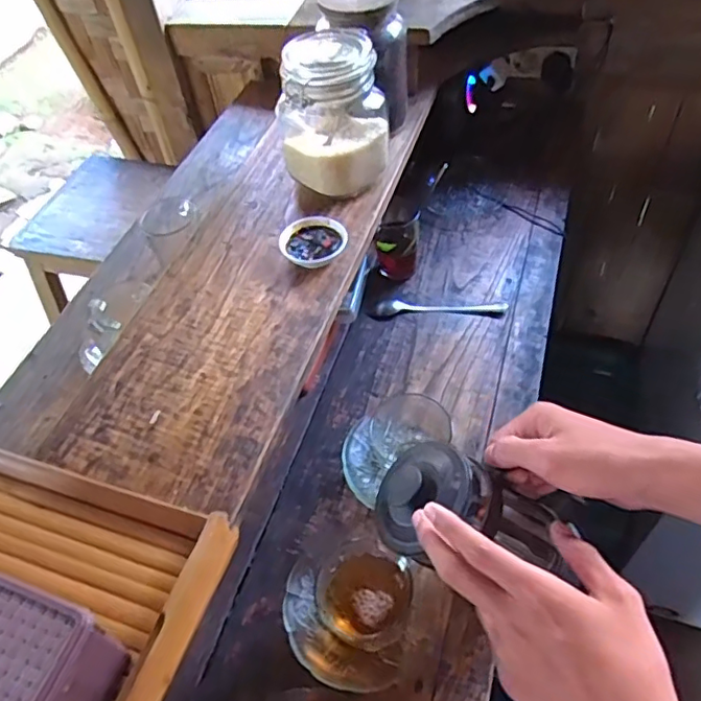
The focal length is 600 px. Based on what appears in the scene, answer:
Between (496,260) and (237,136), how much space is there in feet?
1.899

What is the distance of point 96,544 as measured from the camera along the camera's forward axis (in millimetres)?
452

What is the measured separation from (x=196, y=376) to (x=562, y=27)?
80.2 centimetres

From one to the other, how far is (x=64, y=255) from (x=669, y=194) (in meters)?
1.206

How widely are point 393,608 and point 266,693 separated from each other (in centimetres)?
12.8

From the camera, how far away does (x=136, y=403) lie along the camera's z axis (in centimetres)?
53.9

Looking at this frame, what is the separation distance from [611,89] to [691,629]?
1.104 m

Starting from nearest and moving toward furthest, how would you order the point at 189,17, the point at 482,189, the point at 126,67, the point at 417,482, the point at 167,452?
1. the point at 417,482
2. the point at 167,452
3. the point at 482,189
4. the point at 189,17
5. the point at 126,67

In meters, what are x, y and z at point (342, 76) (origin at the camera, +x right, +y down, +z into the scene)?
(-0.009, -0.281, 0.608)

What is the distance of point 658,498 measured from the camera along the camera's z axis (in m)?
0.401

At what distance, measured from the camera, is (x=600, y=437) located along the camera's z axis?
15.93 inches

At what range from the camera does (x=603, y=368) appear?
1.441 metres

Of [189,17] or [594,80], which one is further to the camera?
[189,17]

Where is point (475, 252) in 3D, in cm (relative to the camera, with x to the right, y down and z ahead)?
(17.7, -13.9, 83.8)

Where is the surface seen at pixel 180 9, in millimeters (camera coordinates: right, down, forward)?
(-339, -678, 1180)

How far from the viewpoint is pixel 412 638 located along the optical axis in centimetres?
52.0

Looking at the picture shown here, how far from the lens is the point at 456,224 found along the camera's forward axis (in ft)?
2.869

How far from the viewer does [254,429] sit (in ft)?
1.680

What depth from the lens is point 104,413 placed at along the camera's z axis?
1.755ft

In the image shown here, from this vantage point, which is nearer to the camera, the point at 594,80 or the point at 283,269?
the point at 283,269

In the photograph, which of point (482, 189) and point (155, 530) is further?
point (482, 189)

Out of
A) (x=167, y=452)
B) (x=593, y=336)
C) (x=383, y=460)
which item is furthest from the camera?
(x=593, y=336)

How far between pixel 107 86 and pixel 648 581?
1.628 metres
